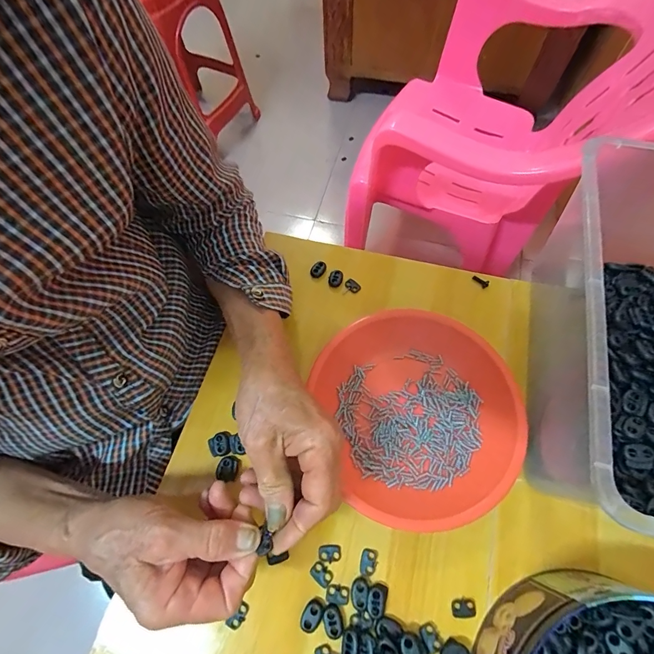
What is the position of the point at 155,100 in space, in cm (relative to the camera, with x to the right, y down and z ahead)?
(-11.0, -14.6, 23.3)

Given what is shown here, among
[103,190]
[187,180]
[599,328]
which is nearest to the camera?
[103,190]

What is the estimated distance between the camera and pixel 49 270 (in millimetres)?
198

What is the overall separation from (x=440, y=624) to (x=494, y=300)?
1.010ft

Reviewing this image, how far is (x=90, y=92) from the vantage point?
0.18 metres

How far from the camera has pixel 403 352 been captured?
0.38m

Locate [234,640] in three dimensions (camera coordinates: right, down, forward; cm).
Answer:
(-7.3, 24.7, 28.5)

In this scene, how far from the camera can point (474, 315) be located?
0.41 metres

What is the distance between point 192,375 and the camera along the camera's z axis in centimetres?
37.8

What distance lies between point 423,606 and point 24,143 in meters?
0.40

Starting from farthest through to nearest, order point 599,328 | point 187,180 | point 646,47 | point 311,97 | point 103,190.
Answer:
point 311,97 → point 646,47 → point 187,180 → point 599,328 → point 103,190

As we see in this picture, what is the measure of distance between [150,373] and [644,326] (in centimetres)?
44.4

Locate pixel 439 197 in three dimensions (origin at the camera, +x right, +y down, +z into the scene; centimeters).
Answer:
(22.7, -26.2, 73.1)

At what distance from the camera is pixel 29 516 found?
0.867 feet

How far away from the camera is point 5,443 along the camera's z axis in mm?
307

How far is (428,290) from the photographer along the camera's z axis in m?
0.41

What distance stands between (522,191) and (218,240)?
61.2 centimetres

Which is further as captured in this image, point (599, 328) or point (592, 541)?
point (592, 541)

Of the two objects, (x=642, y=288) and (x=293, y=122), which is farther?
(x=293, y=122)

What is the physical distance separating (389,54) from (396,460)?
1.14 meters

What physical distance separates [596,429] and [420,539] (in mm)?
177

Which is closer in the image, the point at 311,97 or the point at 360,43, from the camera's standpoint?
the point at 360,43

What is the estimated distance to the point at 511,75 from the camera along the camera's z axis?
3.344ft
